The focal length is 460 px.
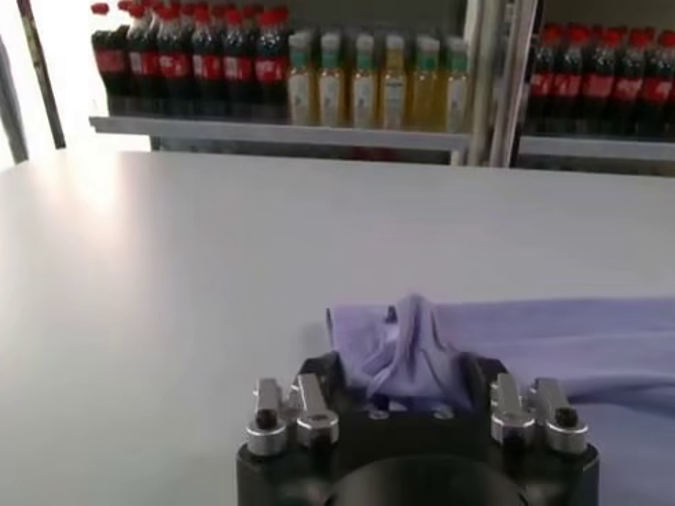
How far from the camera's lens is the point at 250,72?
3.428ft

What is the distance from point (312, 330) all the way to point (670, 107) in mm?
1164

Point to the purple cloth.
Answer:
(408, 360)

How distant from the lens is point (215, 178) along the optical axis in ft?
1.66

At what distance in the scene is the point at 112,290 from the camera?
0.31m

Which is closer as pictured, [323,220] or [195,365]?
[195,365]

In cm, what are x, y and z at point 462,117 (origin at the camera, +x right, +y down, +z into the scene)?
(29.3, -31.5, 103.9)

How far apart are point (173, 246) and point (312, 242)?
10.7 centimetres

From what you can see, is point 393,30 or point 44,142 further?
point 44,142

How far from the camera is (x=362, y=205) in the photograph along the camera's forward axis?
17.46 inches

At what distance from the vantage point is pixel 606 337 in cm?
26.2

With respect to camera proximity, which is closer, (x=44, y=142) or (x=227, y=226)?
(x=227, y=226)

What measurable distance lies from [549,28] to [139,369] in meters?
1.12

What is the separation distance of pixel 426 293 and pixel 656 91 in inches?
41.19

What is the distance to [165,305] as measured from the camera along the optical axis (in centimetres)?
29.2

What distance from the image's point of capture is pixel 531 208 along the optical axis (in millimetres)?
444

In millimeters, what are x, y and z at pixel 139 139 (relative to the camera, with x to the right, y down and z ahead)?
(-598, -344, 1433)

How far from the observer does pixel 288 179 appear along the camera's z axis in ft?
1.67
